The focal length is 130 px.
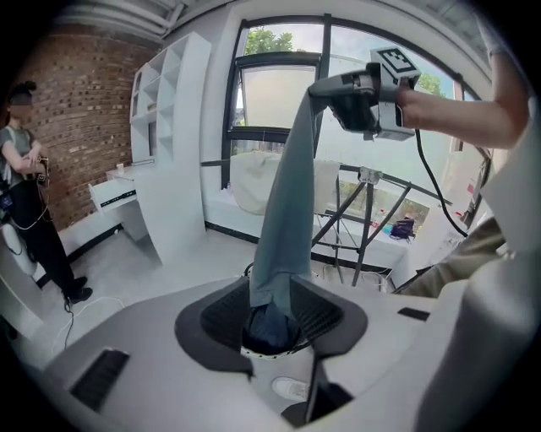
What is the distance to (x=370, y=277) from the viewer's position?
101.0cm

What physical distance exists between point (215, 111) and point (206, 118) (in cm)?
14.8

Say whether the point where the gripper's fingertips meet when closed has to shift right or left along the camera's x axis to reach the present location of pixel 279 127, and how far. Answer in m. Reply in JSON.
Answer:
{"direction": "right", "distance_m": 0.065}

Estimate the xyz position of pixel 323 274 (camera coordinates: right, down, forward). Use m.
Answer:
(0.472, 0.544, 1.054)

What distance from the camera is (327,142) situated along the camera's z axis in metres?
1.042

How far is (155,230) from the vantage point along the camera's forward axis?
2.445ft

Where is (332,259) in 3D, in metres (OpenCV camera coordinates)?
(0.599, 0.436, 1.144)

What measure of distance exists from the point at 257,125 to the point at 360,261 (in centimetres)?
161.1

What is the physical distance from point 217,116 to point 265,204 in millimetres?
1239

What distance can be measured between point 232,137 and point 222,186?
0.560 m

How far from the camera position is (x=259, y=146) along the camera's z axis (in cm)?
129.6

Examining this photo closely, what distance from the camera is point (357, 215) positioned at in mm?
1207

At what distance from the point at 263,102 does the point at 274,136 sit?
527mm

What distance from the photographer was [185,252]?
1.040 meters

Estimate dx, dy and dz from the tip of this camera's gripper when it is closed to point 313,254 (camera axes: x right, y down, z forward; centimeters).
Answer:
(40.0, 33.2, 107.5)

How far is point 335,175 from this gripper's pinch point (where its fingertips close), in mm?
388

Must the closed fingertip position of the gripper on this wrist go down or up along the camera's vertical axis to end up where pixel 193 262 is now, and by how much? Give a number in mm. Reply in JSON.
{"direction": "down", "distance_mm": 358}

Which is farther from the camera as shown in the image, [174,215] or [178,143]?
[174,215]

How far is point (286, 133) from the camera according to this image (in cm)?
104.6

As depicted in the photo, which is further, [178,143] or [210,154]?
[210,154]

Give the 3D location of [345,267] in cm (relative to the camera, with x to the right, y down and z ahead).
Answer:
(73.7, 52.8, 111.7)

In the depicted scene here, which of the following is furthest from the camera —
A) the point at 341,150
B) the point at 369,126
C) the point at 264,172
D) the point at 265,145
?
the point at 265,145

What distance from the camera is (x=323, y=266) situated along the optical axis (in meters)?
1.145

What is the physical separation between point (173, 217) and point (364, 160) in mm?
1771

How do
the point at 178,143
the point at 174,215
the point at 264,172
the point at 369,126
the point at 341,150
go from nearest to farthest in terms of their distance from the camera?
the point at 369,126 → the point at 264,172 → the point at 178,143 → the point at 174,215 → the point at 341,150

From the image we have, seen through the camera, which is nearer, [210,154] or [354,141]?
[354,141]

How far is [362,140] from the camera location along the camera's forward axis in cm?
92.9
